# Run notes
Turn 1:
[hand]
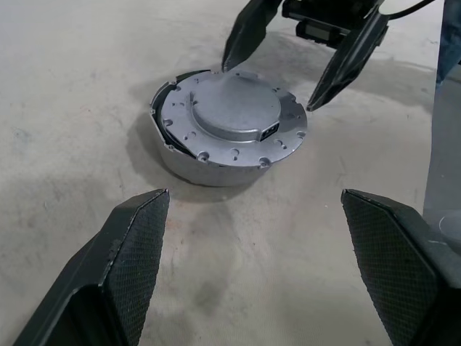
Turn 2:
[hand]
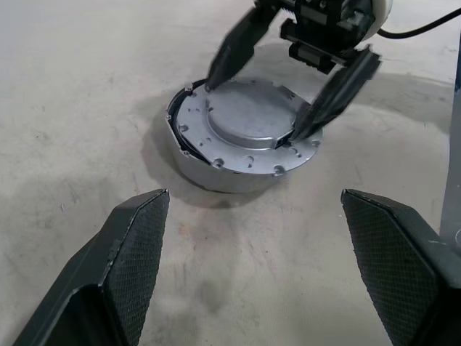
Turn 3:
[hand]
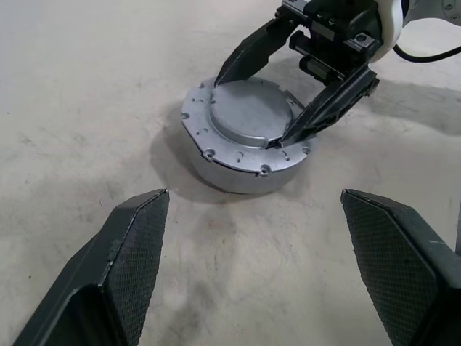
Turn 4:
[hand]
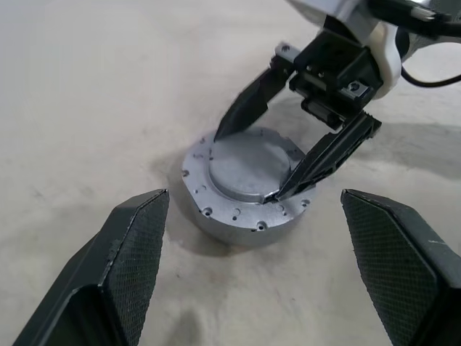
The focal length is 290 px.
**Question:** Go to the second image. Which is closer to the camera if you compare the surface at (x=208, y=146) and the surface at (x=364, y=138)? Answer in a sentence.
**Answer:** The nearer to the camera, of the surface at (x=208, y=146) and the surface at (x=364, y=138), is the surface at (x=208, y=146).

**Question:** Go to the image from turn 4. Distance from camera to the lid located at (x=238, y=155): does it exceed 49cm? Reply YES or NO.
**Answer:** NO

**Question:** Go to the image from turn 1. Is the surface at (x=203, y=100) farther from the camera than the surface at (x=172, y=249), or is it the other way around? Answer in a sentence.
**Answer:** In terms of distance to the camera, between the surface at (x=203, y=100) and the surface at (x=172, y=249) the larger belongs to the surface at (x=203, y=100).

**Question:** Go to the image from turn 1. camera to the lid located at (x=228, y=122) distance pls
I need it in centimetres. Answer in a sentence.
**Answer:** The distance from the camera to the lid located at (x=228, y=122) comes out to 17.0cm.

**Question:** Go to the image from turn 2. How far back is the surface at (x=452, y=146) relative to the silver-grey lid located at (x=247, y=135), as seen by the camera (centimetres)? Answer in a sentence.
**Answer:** The difference in camera distance, the surface at (x=452, y=146) minus the silver-grey lid located at (x=247, y=135), is 5.6cm.

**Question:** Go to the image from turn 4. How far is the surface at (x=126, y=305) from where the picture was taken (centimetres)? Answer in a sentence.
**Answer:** Looking through the camera, the surface at (x=126, y=305) is about 6.6cm away.

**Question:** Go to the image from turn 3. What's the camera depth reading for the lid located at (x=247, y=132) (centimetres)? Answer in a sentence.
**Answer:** Measured from the camera, the lid located at (x=247, y=132) is 18.0cm away.

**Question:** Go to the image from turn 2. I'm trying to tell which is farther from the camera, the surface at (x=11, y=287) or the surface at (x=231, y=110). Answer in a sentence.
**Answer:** Of the surface at (x=11, y=287) and the surface at (x=231, y=110), the more distant from the viewpoint is the surface at (x=231, y=110).

